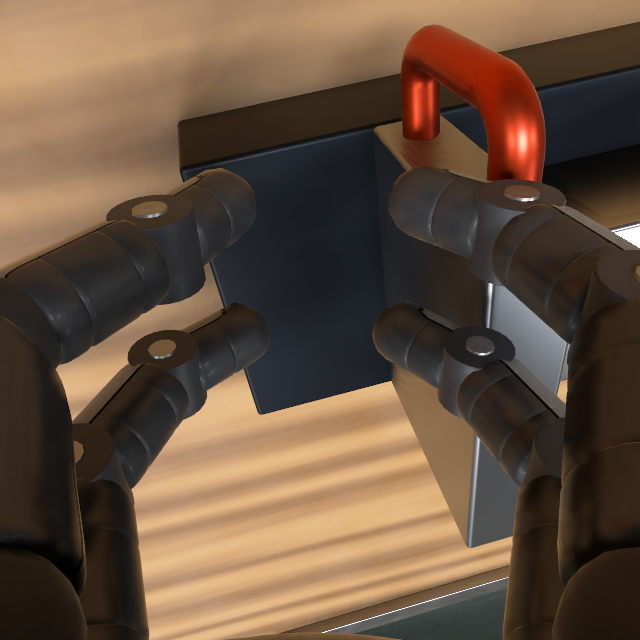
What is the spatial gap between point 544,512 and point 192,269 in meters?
0.076

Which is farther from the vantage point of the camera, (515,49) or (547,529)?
(515,49)

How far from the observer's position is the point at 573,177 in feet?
0.662

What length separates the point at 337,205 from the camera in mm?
204

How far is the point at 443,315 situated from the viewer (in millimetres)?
160

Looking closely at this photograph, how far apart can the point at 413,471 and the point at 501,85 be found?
343 mm

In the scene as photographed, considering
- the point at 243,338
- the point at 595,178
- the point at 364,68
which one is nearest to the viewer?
the point at 243,338

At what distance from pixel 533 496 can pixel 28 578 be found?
7.9 centimetres

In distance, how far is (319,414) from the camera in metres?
0.350

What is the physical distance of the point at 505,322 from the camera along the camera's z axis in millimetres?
131

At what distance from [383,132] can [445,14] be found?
7.6 cm

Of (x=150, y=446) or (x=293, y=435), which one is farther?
(x=293, y=435)

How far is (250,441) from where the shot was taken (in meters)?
0.352

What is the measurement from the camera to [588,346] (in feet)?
0.235

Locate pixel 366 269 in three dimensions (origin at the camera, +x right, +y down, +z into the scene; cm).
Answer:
(1.9, -2.1, 22.5)

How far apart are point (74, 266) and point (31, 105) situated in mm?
157

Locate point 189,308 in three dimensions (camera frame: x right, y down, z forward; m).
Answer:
(-0.067, -0.006, 0.278)

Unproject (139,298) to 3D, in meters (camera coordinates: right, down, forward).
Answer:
(-0.031, -0.004, 0.094)

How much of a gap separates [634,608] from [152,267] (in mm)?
82

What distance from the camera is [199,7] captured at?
0.651ft

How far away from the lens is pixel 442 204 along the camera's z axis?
0.361 feet

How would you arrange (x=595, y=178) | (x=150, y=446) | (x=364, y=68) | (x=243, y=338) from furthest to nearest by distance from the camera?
(x=364, y=68) → (x=595, y=178) → (x=243, y=338) → (x=150, y=446)
